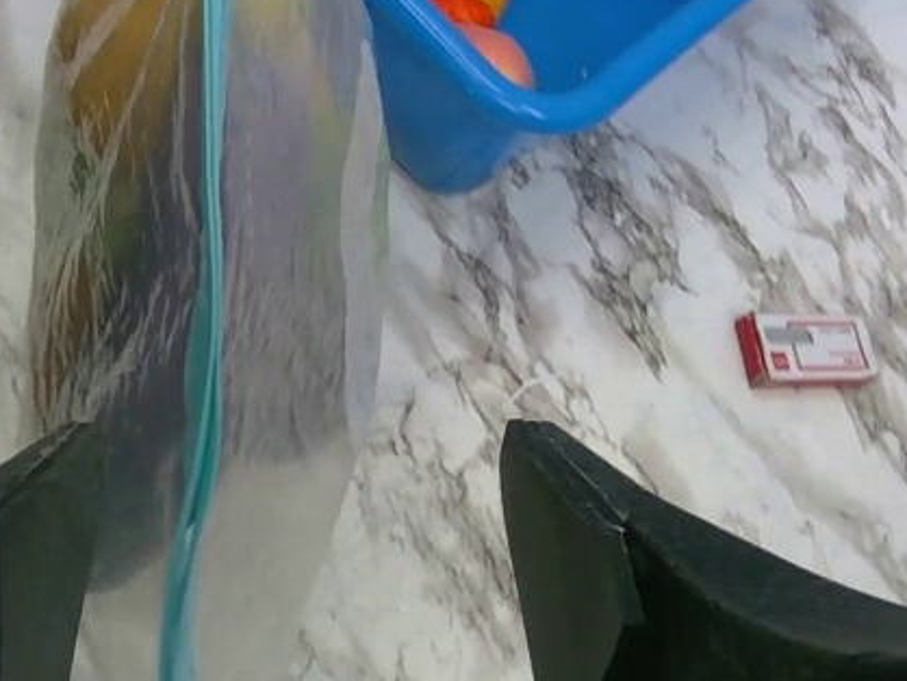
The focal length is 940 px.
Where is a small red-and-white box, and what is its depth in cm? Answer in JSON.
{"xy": [803, 350], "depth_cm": 48.8}
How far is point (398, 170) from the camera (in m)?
0.491
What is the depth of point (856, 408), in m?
0.500
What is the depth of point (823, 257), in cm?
53.5
